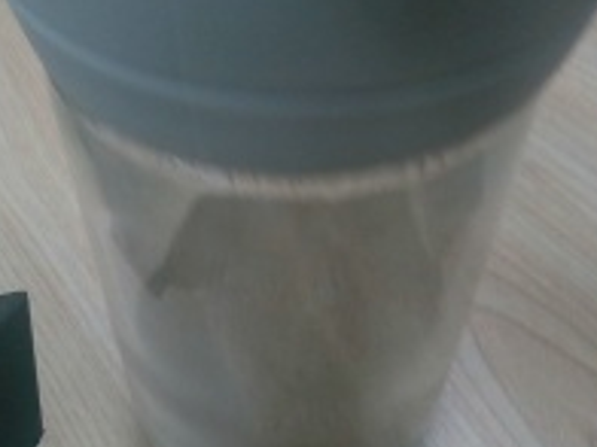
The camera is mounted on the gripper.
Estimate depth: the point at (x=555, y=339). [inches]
5.3
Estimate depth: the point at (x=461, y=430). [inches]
4.9
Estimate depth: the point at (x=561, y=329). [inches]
5.4
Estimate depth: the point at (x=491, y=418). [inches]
5.0
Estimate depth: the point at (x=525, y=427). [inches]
4.9
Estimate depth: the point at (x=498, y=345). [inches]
5.3
